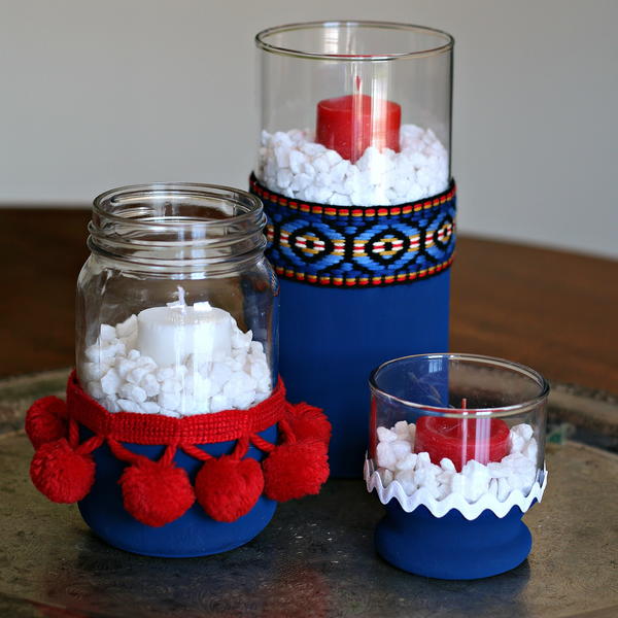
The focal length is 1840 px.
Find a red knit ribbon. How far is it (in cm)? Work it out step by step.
Location: (186, 436)
Edge pixels: (36, 450), (327, 460)
Size in pixels = √((327 − 36)² + (460 − 450)²) = 291 px
True size ≈ 11.4 cm
Depth = focal length × true size ÷ size in pixels = 1840 × 11.4 ÷ 291 = 72.1 cm
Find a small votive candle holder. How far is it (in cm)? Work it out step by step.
Location: (455, 462)
Edge pixels: (453, 578), (459, 355)
Size in pixels = √((459 − 453)² + (578 − 355)²) = 223 px
True size ≈ 8.8 cm
Depth = focal length × true size ÷ size in pixels = 1840 × 8.8 ÷ 223 = 72.6 cm
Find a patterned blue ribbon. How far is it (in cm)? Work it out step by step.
Location: (359, 239)
Edge pixels: (269, 239), (454, 241)
Size in pixels = √((454 − 269)² + (241 − 239)²) = 185 px
True size ≈ 8.0 cm
Depth = focal length × true size ÷ size in pixels = 1840 × 8.0 ÷ 185 = 79.6 cm
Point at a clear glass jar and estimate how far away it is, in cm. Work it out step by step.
Location: (177, 301)
Edge pixels: (175, 183), (177, 416)
Size in pixels = √((177 − 175)² + (416 − 183)²) = 233 px
True size ≈ 9.3 cm
Depth = focal length × true size ÷ size in pixels = 1840 × 9.3 ÷ 233 = 73.4 cm
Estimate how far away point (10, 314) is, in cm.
101.9
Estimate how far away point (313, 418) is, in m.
0.770
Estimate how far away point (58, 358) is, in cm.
96.2
